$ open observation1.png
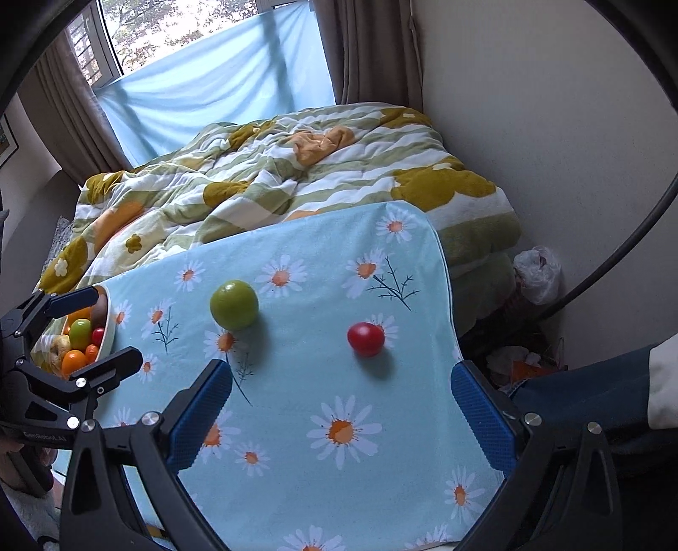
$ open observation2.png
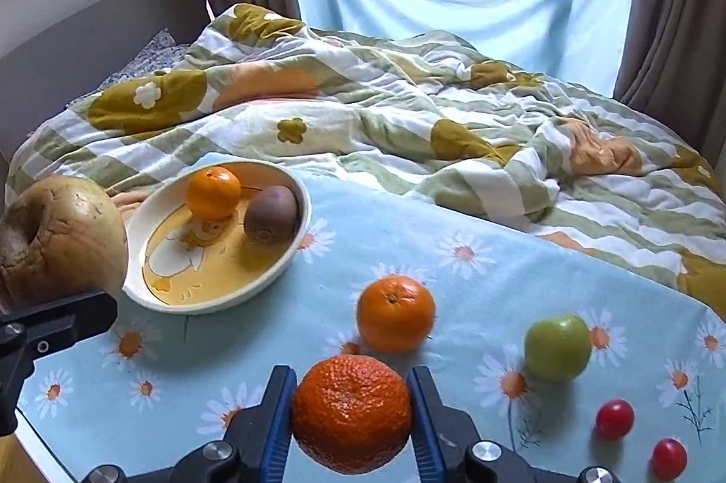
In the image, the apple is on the left.
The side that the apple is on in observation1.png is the left.
